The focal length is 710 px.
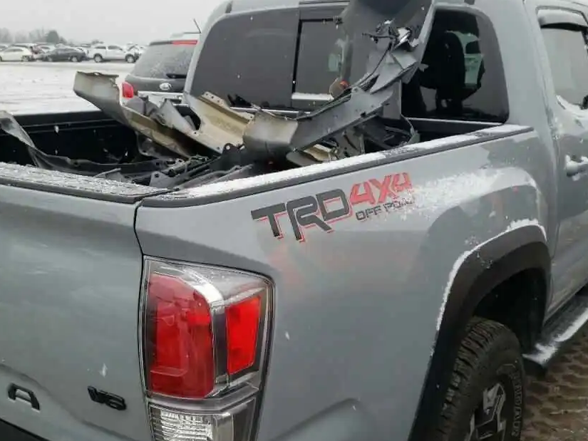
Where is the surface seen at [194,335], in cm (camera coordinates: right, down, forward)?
(-20, 23, 141)

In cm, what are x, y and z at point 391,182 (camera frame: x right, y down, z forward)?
(26, -10, 191)

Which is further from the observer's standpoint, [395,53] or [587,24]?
[587,24]

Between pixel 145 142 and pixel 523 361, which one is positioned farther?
pixel 145 142

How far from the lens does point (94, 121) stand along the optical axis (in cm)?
369

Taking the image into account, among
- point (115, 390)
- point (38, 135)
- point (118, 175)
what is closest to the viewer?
point (115, 390)

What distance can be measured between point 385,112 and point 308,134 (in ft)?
2.88

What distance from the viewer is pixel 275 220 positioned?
5.10ft

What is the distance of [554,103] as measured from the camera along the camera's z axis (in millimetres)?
2979

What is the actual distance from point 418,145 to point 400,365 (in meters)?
0.68

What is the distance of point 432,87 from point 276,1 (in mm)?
975

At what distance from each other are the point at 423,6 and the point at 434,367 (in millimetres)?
1545

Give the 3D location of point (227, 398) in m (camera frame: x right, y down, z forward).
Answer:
(-0.14, 0.37, 1.46)

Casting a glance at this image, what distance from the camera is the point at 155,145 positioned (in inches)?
132

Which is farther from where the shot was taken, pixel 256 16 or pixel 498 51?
pixel 256 16

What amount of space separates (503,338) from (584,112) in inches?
55.0

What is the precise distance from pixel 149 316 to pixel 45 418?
52 centimetres

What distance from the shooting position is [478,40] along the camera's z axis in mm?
3008

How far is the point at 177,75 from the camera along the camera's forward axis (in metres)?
9.17

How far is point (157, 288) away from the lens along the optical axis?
1433 mm

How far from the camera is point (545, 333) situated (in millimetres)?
3297

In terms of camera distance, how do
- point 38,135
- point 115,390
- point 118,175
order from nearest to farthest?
point 115,390, point 118,175, point 38,135

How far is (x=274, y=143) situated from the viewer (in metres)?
2.29
